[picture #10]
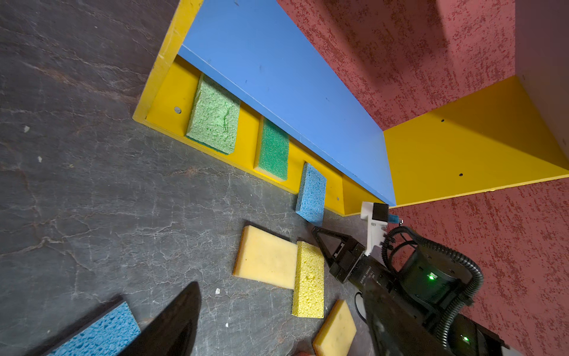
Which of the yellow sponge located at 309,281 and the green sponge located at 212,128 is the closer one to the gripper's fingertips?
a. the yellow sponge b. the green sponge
b. the green sponge
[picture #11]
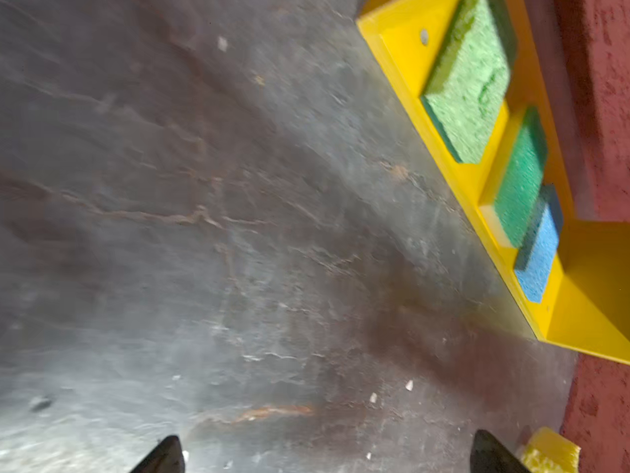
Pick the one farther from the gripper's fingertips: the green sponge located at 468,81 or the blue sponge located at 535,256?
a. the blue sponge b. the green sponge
a. the blue sponge
